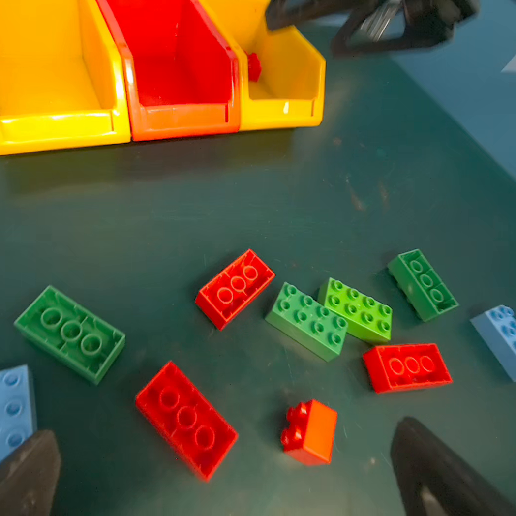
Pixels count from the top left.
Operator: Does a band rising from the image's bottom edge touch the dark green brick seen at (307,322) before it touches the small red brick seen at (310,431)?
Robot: No.
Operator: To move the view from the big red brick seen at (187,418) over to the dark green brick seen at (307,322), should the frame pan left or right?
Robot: Right.
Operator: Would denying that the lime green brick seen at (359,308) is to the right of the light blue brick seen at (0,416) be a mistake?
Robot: Yes.
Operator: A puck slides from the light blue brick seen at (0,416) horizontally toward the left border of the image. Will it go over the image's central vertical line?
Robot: No.
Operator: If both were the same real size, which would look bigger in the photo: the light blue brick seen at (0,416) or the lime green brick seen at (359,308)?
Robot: The light blue brick.
